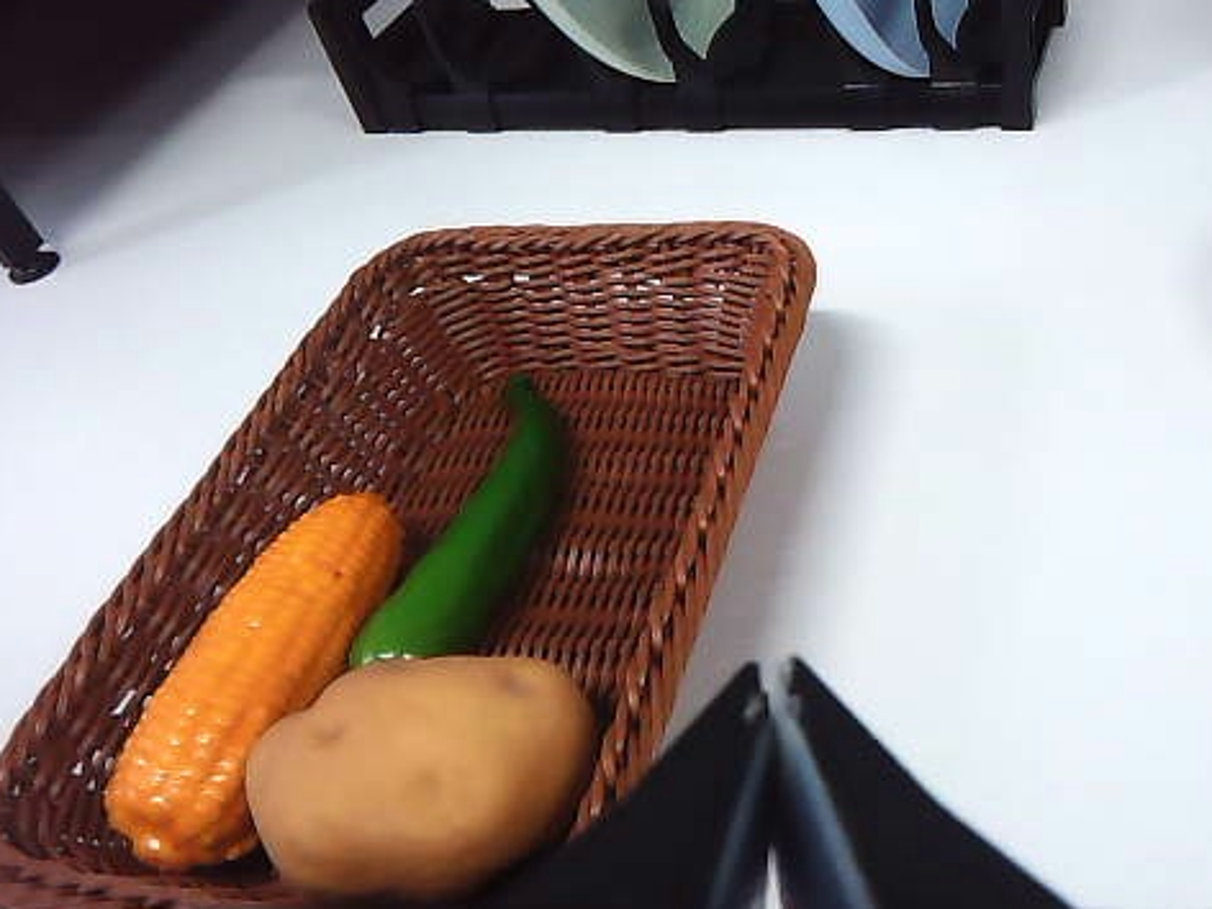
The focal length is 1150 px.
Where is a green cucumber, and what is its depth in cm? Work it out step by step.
Location: (473, 537)
Edges: (448, 525), (527, 572)
Size in pixels = sqrt((527 - 448)^2 + (572 - 525)^2) = 92 px
Physical size ≈ 3.1 cm
Distance = focal length * physical size / size in pixels = 1150 * 3.1 / 92 = 38.8 cm
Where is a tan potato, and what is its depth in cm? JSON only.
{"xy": [422, 771], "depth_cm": 29.1}
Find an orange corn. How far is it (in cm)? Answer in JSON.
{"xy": [258, 679], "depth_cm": 34.0}
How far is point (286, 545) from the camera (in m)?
0.38
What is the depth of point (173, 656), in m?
0.37
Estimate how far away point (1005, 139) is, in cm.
57.4
